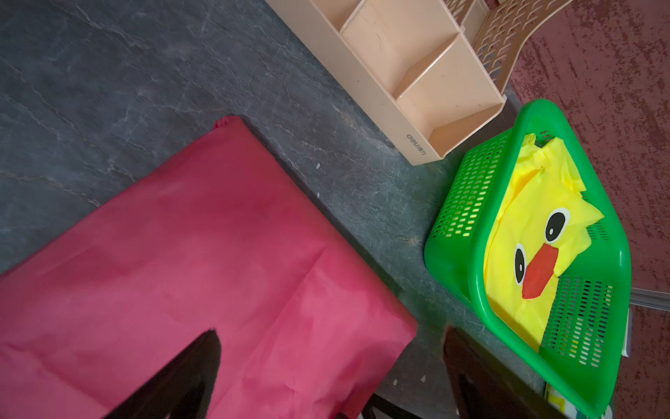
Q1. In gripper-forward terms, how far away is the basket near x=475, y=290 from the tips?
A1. roughly 94 mm

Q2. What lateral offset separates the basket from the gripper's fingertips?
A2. right 128 mm

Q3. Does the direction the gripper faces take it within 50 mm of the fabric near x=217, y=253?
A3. no

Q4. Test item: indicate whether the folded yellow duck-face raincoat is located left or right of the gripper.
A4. right

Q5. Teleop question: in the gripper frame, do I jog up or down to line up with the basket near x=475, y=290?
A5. down

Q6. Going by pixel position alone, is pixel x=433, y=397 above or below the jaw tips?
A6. below

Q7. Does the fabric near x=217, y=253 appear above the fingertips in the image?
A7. yes

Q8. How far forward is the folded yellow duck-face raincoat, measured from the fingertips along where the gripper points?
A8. roughly 237 mm

